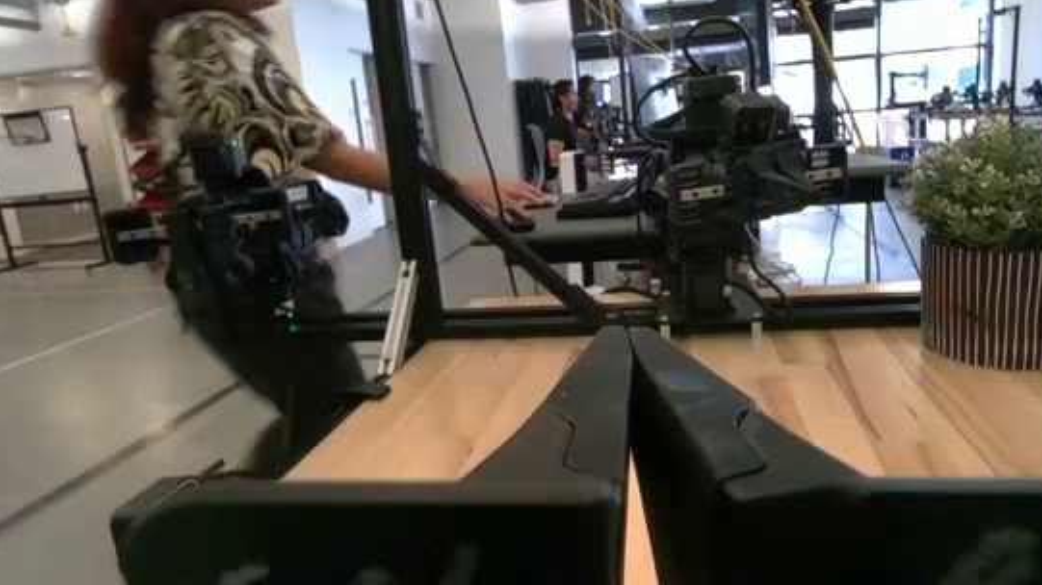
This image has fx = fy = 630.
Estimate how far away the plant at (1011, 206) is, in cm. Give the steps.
True size ≈ 11.6 cm
Edge pixels: (1011, 127), (1011, 249)
Apparent size = 249 − 127 = 122 px
Depth = focal length × true size ÷ apparent size = 630 × 11.6 ÷ 122 = 59.9 cm
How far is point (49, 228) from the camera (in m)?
4.74
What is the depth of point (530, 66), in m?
5.01
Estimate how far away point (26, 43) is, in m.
4.57
